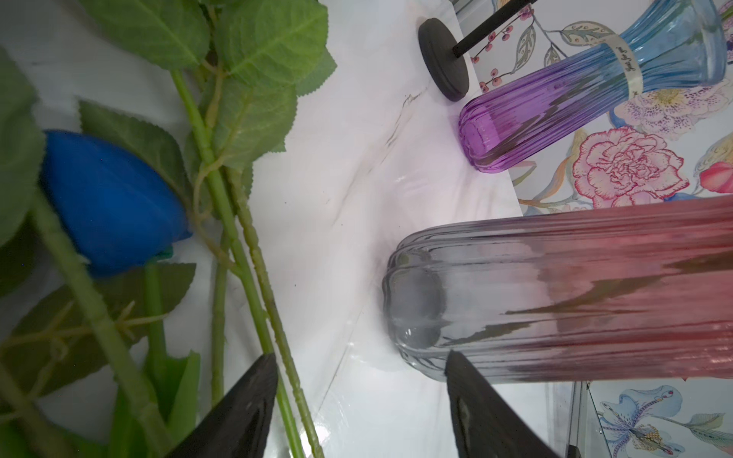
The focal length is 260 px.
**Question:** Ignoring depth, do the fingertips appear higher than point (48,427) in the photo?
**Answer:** Yes.

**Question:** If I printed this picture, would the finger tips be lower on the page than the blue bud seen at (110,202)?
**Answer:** Yes.

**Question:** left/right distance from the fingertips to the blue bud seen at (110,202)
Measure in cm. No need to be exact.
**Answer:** 7 cm to the left.

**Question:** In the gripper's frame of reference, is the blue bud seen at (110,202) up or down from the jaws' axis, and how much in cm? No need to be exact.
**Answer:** 6 cm up.

